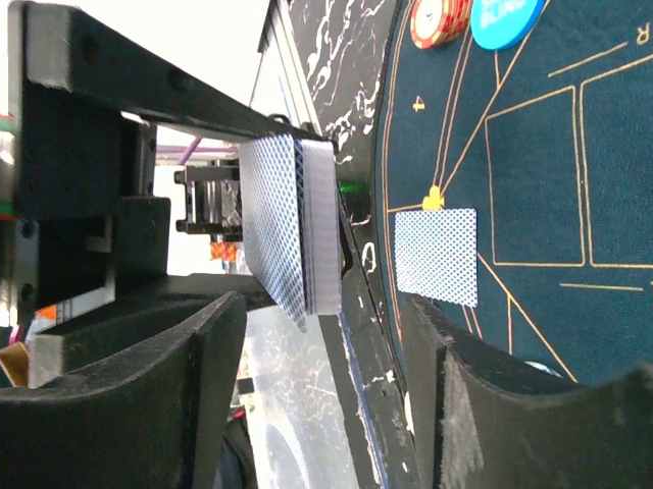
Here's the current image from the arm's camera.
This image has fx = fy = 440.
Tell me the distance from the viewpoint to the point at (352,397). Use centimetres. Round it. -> The point at (352,397) sits about 45 centimetres away.
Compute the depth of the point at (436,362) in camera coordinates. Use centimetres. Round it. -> 10 centimetres.
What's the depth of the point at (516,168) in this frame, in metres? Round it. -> That's 0.24 metres.
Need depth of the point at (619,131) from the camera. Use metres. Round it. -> The depth is 0.19 metres.
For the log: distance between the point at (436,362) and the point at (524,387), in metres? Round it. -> Around 0.03 metres.
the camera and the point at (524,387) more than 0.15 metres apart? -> nope
